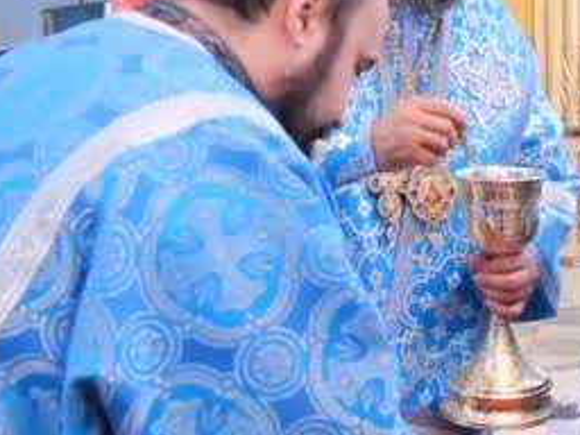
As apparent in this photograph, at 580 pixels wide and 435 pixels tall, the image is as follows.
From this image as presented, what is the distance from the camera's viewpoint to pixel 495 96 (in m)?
1.87

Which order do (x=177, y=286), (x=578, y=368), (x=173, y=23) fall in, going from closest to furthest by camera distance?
1. (x=177, y=286)
2. (x=173, y=23)
3. (x=578, y=368)

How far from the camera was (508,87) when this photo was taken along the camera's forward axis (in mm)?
1885

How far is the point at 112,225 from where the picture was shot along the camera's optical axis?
0.87 meters

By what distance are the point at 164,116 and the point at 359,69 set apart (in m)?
0.28

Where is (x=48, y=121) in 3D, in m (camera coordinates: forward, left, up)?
(0.92, 0.18, 0.07)

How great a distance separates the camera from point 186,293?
0.86m

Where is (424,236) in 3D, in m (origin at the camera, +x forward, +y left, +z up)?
(1.79, -0.21, -0.03)

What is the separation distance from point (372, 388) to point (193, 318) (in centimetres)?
15

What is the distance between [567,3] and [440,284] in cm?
661

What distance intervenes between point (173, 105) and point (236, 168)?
0.24ft

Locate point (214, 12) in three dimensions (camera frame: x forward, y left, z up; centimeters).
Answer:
(105, 7, 18)

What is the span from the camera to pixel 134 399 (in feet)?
2.78

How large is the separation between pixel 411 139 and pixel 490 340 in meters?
0.30

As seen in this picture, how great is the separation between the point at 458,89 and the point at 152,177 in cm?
105

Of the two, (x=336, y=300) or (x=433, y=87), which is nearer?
(x=336, y=300)

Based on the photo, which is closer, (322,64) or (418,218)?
(322,64)

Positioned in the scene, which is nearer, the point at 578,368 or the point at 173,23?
the point at 173,23

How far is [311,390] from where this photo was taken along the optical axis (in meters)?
0.88

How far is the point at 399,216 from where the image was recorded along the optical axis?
1.80m

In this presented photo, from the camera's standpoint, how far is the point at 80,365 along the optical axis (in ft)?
2.82

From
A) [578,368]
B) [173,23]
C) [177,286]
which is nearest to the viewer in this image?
[177,286]

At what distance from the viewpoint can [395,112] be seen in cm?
157
